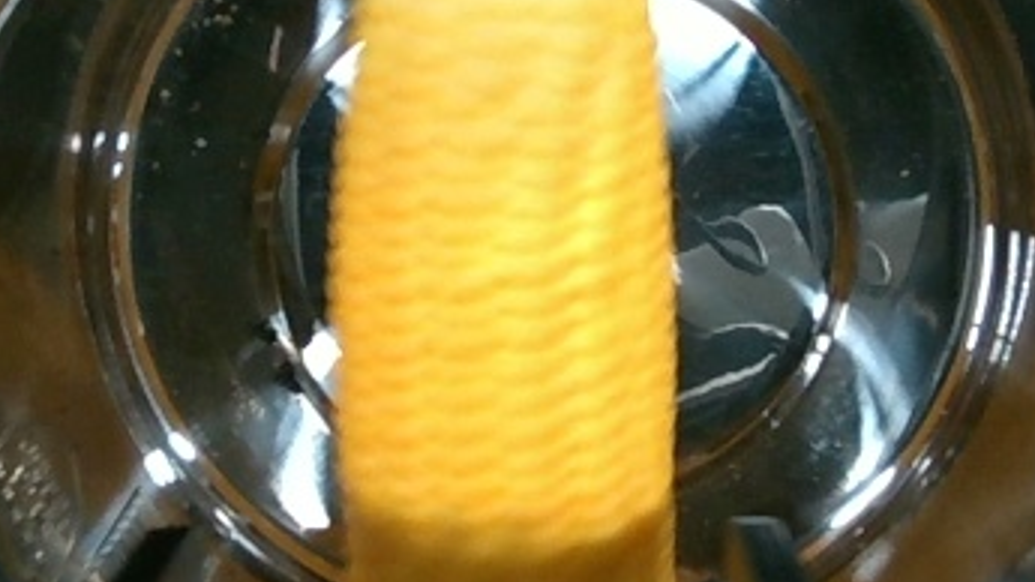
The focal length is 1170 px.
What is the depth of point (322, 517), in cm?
26.0
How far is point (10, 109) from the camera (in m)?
0.182
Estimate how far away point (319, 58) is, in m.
0.239
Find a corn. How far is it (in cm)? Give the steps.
Location: (496, 313)
Opposite edges: (331, 247), (673, 247)
Apparent size = 673 - 331 = 342 px
Actual size ~ 4.7 cm
Distance = focal length * actual size / apparent size = 1170 * 4.7 / 342 = 16.1 cm
